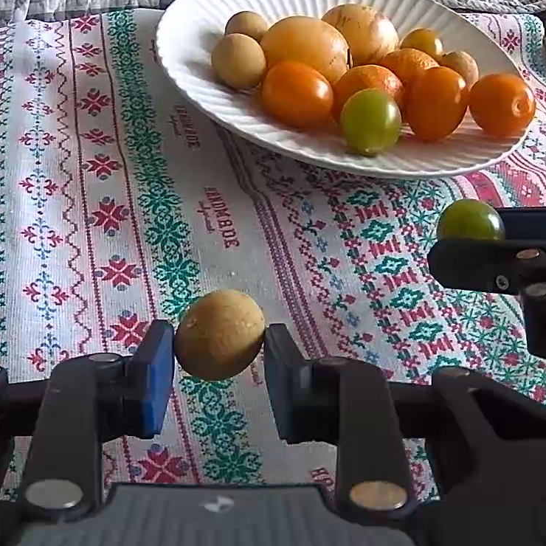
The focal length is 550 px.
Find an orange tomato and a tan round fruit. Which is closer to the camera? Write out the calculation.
Orange tomato: pixel (502, 104), depth ≈ 23.1 cm
Tan round fruit: pixel (219, 334), depth ≈ 14.5 cm
Compare the depths: 14.5 < 23.1
Closer to the camera: tan round fruit
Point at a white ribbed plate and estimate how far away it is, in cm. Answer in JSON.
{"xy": [190, 28], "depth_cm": 29.8}
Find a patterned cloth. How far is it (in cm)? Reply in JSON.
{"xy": [14, 194], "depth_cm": 23.6}
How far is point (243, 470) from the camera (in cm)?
16.9
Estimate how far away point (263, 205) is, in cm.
24.6
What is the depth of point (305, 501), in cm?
6.0
